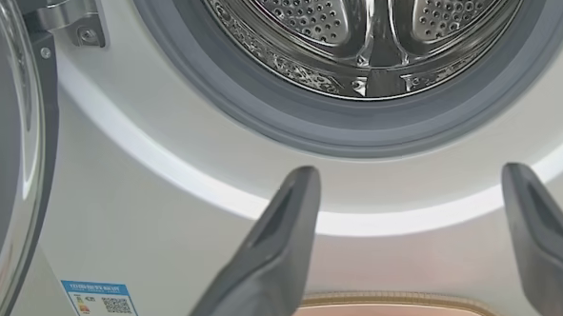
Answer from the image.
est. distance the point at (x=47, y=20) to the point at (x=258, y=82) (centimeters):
14.3
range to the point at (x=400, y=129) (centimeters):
35.0
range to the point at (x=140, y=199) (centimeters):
40.9
